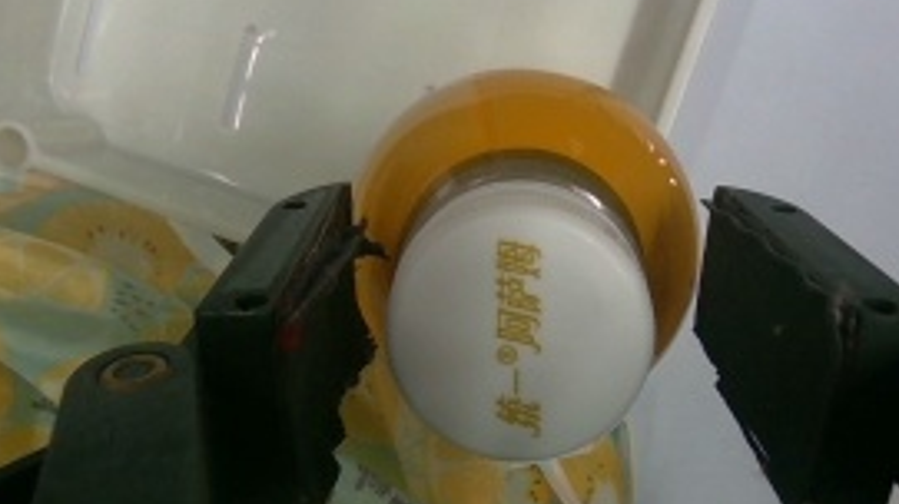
Prompt: is a 10 millimetres opening between the fingers wide enough for the white bottle cap located at <519, 313>?
A) No B) Yes
Response: A)

Prompt: The small bottle located at <525, 200> doesn't move. Which direction in the frame, up or down, does the white bottle cap located at <519, 313> have to travel to reach it?
A) up B) down
Response: A)

